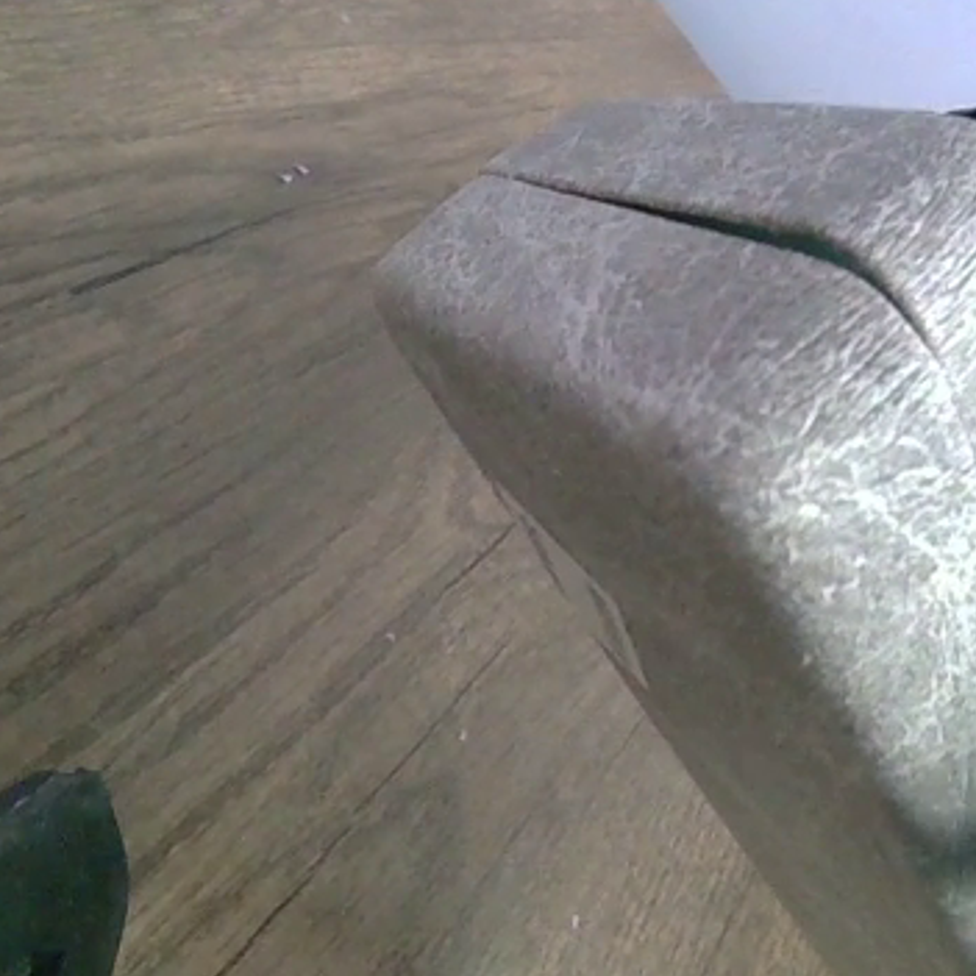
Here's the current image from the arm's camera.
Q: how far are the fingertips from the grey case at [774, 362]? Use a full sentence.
Distance from the claw tips to the grey case is estimated at 1.9 in.

